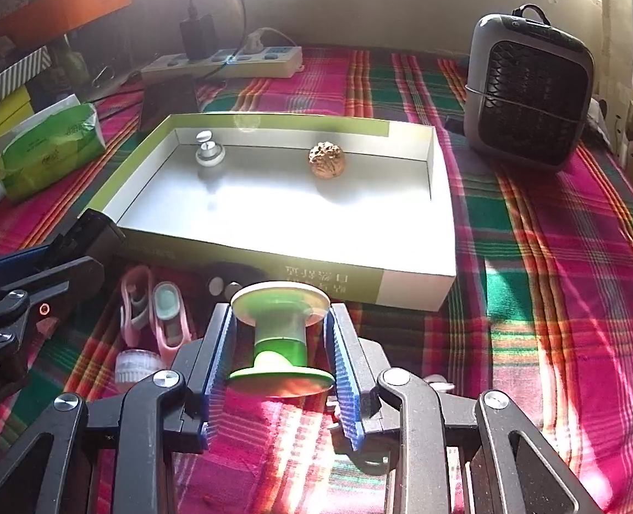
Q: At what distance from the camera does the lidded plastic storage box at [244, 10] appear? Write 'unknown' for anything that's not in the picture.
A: unknown
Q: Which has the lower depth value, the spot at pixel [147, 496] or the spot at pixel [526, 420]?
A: the spot at pixel [147, 496]
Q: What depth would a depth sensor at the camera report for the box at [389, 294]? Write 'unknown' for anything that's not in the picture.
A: 6.9 in
